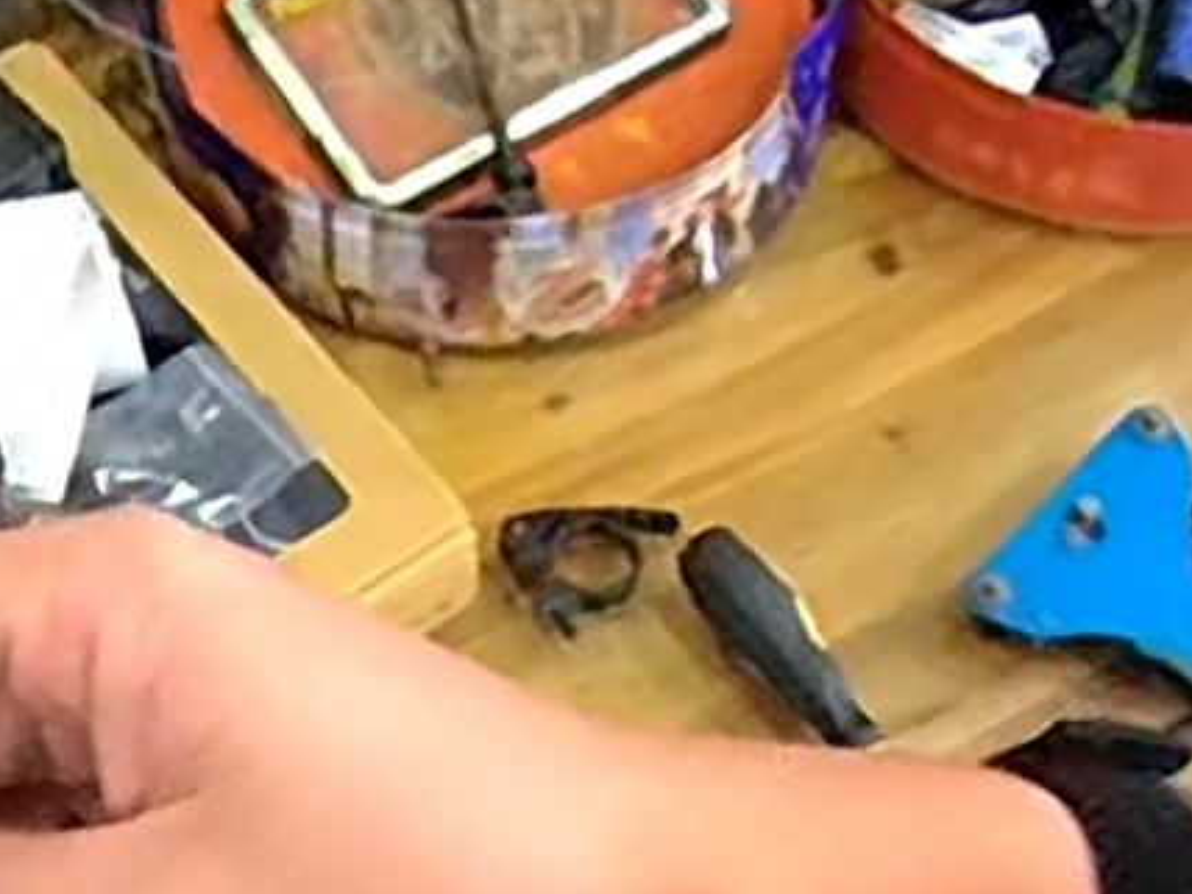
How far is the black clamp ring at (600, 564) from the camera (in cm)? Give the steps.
Edges: (495, 536), (680, 536)
Actual size ≈ 7.1 cm
Size in pixels = 680 - 495 = 185 px
Focal length ≈ 2080 px
Depth = focal length · actual size / size in pixels = 2080 · 7.1 / 185 = 79.8 cm
